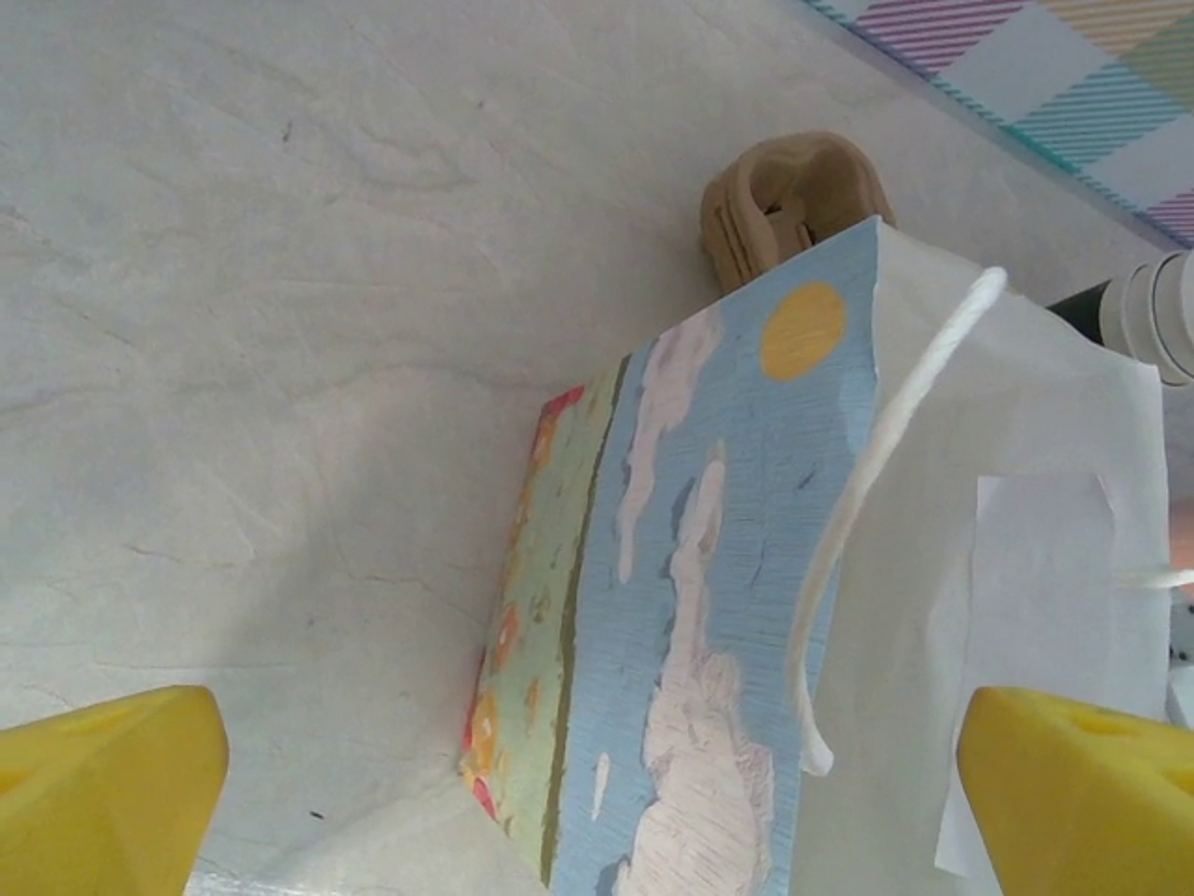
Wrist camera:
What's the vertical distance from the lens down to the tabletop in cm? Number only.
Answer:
40.4
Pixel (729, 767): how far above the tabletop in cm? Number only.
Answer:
24.1
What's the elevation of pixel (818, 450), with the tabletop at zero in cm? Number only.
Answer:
25.5
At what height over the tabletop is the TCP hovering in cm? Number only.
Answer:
31.4
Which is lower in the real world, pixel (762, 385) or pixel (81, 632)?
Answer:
pixel (81, 632)
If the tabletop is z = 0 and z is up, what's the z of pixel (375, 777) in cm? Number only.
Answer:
0.0
